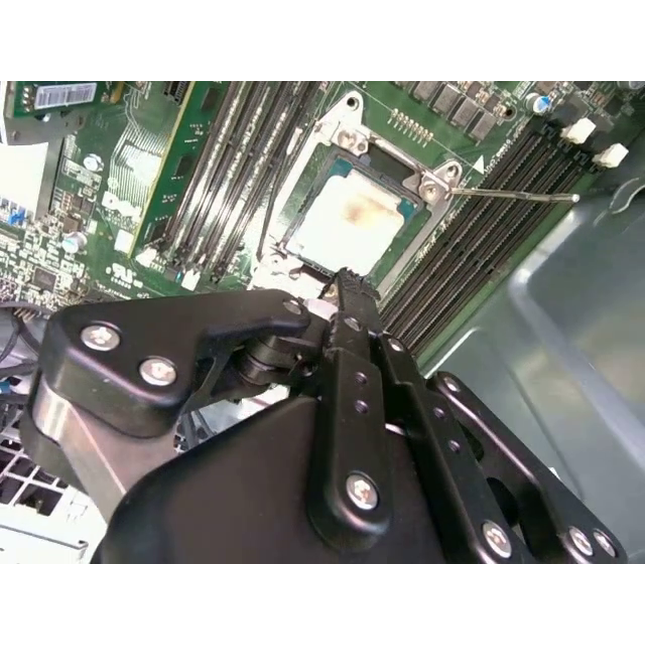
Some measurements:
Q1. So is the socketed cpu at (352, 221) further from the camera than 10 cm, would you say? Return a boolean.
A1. True

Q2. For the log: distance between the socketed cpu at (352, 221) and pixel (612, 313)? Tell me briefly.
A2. About 12 cm apart.

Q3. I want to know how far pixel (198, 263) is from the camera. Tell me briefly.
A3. Estimated at 21 cm.

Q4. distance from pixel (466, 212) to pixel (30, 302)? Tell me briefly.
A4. Around 25 cm, point to point.

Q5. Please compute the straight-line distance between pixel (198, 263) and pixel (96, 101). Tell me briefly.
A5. Estimated: 8 cm.

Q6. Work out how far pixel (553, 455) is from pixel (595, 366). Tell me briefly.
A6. ~4 cm

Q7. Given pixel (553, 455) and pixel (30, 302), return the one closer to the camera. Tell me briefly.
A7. Looks like pixel (553, 455).

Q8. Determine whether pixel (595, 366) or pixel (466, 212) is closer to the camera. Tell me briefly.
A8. The nearer one is pixel (595, 366).

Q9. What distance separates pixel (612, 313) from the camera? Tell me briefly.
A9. 16 cm or so.

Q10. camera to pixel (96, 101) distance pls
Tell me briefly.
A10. That's 15 cm.

